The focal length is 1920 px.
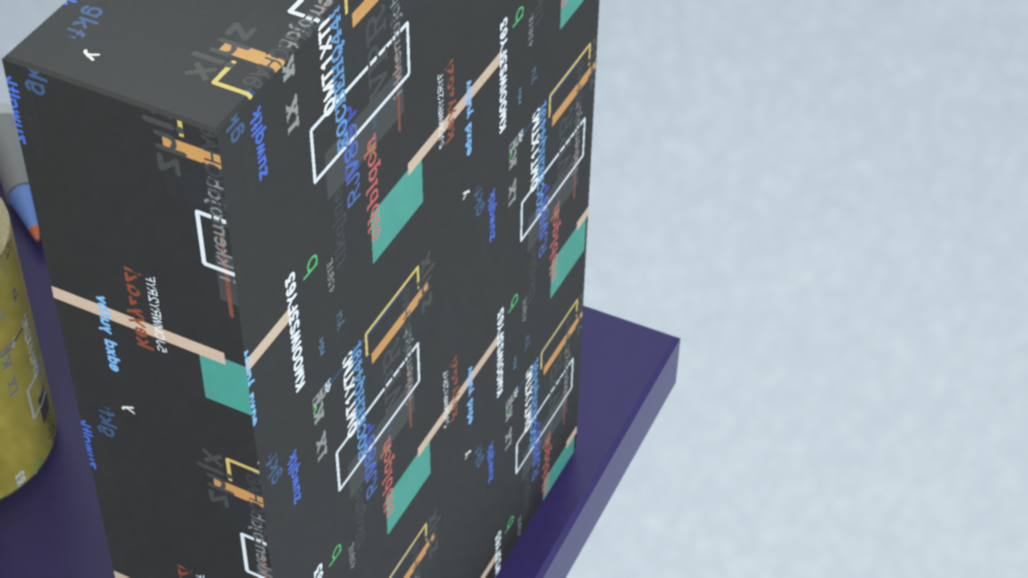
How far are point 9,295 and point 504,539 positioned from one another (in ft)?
0.621

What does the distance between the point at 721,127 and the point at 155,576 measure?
1.747 meters

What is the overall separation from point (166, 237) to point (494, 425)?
22.1 centimetres

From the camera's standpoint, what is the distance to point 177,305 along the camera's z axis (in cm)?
43.1

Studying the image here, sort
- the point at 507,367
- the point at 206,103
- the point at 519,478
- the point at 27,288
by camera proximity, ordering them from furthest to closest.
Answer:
1. the point at 27,288
2. the point at 519,478
3. the point at 507,367
4. the point at 206,103

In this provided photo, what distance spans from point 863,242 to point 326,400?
5.416ft

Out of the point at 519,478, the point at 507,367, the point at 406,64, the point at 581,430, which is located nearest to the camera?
the point at 406,64

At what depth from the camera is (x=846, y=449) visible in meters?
1.867

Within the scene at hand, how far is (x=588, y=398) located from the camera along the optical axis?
2.427 feet

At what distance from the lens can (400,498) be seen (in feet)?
1.835

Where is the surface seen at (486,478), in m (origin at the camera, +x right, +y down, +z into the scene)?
(-0.009, 0.062, 0.630)

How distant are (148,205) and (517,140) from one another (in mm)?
161

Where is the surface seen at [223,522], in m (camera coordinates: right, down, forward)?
(-0.073, 0.059, 0.483)

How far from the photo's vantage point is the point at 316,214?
443 mm

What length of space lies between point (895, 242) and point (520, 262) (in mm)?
1545

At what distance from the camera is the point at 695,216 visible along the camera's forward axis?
6.901ft

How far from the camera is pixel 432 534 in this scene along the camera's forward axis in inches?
23.53

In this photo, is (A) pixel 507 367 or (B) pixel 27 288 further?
(B) pixel 27 288

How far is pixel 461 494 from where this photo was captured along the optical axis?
2.006ft

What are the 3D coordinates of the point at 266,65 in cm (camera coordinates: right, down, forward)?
(-5.2, -4.7, 40.1)

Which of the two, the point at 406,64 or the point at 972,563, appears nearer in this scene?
the point at 406,64

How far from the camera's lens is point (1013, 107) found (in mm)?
2244
